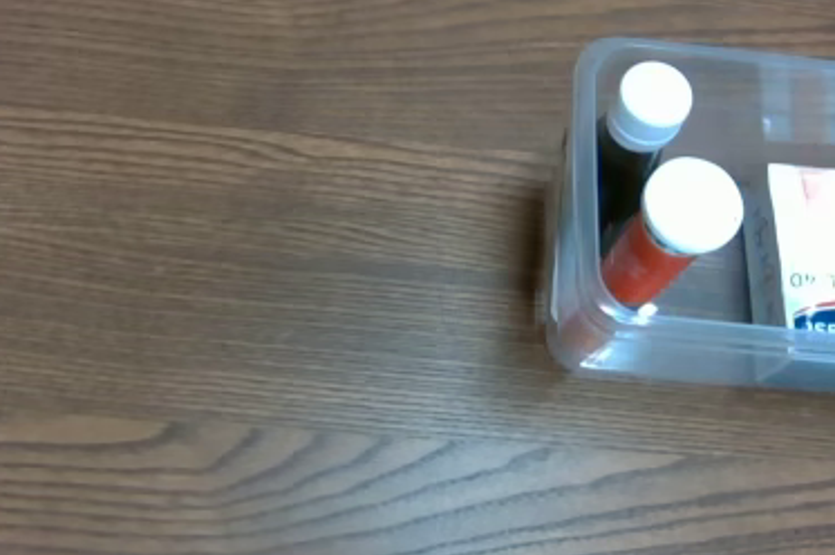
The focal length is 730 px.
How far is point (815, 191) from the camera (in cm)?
36.8
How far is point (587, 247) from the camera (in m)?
0.285
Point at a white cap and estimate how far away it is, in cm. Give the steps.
Position in the image: (648, 115)
Opposite edges: (629, 149), (671, 65)
Apparent size = √((671 - 629)² + (149 - 65)²) = 94 px
True size ≈ 3.6 cm
Depth = focal length × true size / apparent size = 730 × 3.6 / 94 = 28.0 cm
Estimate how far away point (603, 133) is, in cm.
30.5
